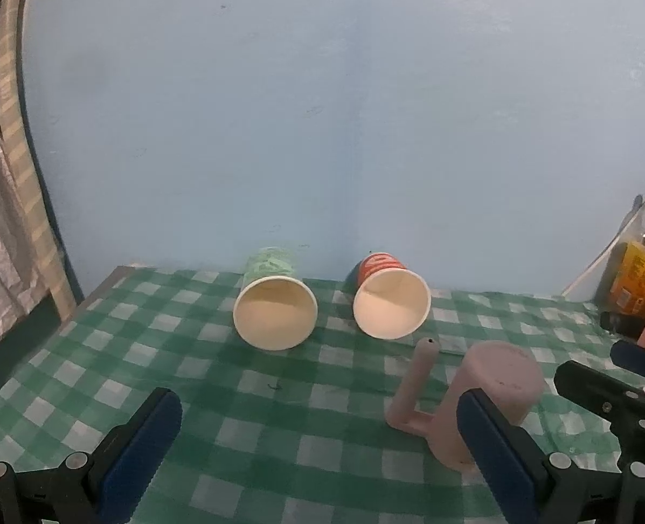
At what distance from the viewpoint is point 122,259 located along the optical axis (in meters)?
0.489

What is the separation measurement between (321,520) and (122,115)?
1.753 feet

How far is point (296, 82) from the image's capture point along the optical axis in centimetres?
37.4

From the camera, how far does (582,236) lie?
1.454 feet

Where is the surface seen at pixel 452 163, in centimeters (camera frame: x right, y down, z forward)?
(17.6, -13.7, 41.2)

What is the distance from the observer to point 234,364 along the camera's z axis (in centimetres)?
31.9

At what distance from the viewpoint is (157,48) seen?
0.344 m

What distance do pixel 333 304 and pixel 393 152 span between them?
8.45 inches

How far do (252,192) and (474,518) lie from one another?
446 millimetres

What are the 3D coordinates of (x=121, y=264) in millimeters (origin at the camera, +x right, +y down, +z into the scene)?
(-343, -3, 494)

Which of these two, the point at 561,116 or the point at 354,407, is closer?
the point at 354,407

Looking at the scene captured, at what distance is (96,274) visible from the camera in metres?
0.504

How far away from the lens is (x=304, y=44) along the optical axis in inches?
13.79

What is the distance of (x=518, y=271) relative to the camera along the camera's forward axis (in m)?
0.478

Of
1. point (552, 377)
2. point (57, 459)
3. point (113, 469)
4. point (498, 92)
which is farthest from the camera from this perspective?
point (498, 92)

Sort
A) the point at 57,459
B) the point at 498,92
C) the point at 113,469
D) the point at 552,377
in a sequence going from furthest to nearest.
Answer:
the point at 498,92, the point at 552,377, the point at 57,459, the point at 113,469

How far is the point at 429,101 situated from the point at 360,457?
408 mm

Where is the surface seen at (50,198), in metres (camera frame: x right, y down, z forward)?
(-0.483, -0.128, 0.438)

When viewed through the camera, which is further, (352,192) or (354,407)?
(352,192)

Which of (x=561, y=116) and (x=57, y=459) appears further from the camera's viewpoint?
(x=561, y=116)

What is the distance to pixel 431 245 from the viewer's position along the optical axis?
466 mm

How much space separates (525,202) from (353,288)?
29.7 centimetres
